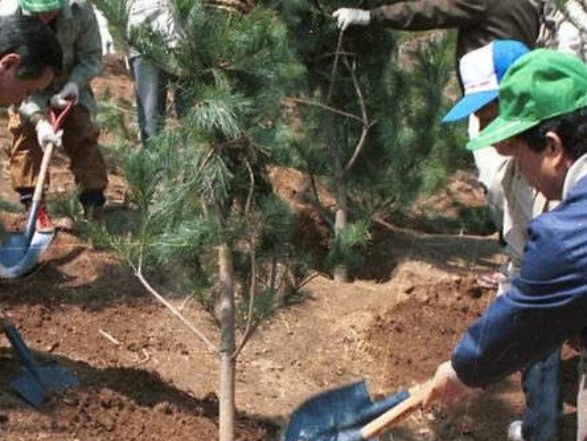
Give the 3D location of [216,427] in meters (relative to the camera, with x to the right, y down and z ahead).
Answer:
(-0.29, 0.77, 3.91)

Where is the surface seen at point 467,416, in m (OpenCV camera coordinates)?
(0.80, 0.91, 4.88)

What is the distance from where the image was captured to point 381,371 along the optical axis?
518 centimetres

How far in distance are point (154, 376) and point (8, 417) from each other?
84cm

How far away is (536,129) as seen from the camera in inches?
108

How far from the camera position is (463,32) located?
524 centimetres

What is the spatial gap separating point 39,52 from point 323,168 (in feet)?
10.1

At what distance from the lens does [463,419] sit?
4.86m

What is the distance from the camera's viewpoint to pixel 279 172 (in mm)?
6385

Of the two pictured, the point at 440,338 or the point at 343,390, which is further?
the point at 440,338

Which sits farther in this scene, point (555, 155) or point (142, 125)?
point (142, 125)

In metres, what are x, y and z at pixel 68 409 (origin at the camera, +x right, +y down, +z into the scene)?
(-0.84, 0.70, 3.84)

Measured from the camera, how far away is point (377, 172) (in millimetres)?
6200

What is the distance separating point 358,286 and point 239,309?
2410 millimetres

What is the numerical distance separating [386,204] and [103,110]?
1.80m

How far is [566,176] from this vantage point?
2.76 meters

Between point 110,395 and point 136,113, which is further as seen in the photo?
point 136,113

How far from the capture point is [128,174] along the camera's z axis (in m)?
3.51

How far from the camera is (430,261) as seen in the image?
640cm

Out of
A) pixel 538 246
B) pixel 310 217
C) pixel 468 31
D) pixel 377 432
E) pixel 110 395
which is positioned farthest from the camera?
pixel 310 217

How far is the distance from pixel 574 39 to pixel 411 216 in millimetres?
2545

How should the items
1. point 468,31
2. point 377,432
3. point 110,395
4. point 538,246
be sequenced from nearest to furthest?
point 538,246 → point 377,432 → point 110,395 → point 468,31

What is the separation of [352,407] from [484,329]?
98cm
